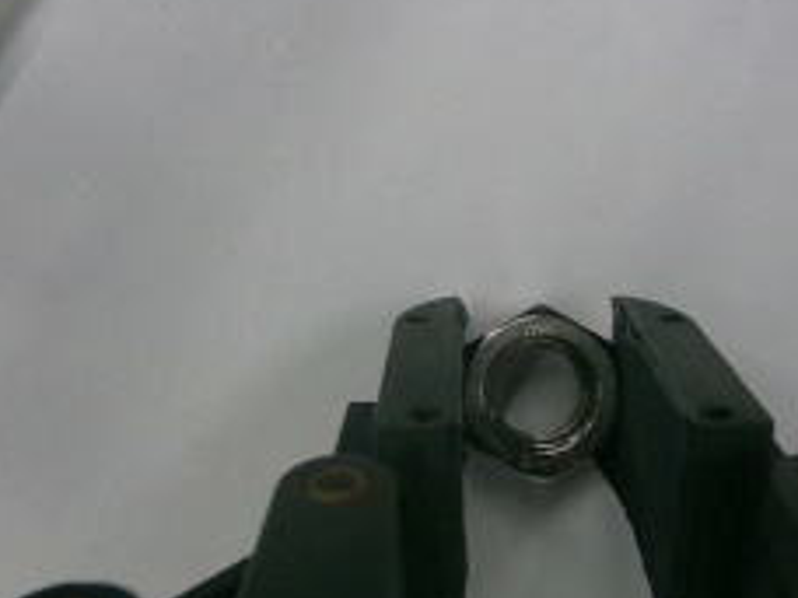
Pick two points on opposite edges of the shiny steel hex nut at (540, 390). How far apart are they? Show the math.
Actual span ≈ 2.0 cm
Opposite edges: (540, 312), (540, 477)
Apparent span = 477 − 312 = 165 px
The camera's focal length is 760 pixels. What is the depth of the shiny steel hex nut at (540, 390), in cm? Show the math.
Distance from the camera = focal length × actual span ÷ apparent span = 760 × 2.0 ÷ 165 = 9.2 cm
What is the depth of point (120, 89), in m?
0.116
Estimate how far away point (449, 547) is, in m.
0.073
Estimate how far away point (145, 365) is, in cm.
11.3
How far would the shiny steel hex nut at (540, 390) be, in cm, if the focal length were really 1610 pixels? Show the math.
Distance from the camera = focal length × actual span ÷ apparent span = 1610 × 2.0 ÷ 165 = 19.5 cm
